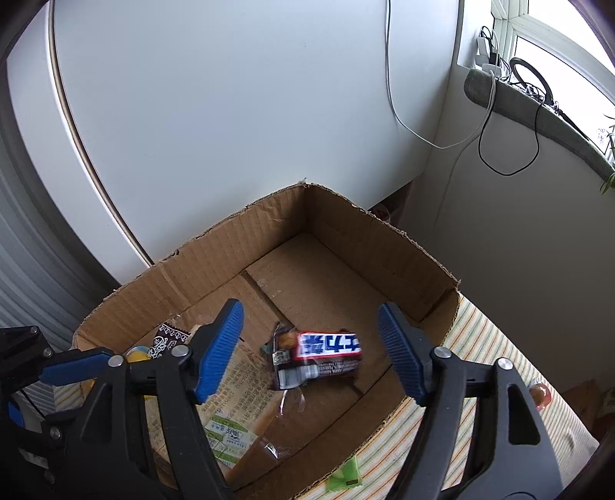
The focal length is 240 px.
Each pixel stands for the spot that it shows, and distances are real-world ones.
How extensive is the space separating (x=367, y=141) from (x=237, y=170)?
211 mm

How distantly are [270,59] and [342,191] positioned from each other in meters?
0.240

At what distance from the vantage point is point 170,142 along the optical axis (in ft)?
0.503

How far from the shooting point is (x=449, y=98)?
1.278ft

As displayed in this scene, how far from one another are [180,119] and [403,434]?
0.977ft

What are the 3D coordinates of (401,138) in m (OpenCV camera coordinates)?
(0.173, -0.194, 0.387)

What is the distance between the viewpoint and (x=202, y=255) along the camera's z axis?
178 millimetres

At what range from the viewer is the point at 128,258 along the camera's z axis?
17.4 centimetres

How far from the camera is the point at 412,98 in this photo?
1.078 feet

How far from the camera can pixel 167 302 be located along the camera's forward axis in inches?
6.67

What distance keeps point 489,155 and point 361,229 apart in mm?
439

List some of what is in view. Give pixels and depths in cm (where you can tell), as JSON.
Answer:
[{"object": "striped cloth", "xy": [476, 346], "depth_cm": 16.3}, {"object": "dark bar", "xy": [319, 355]}, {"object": "green wrapper", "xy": [346, 476]}]

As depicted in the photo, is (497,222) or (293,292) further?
(497,222)

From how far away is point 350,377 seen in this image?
0.508 feet

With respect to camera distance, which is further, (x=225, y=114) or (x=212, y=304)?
(x=212, y=304)

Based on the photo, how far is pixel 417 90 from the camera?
32.3 cm

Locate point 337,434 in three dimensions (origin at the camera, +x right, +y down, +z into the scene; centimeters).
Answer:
(1.8, 12.0, 11.2)

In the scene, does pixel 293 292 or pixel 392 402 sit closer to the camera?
pixel 392 402
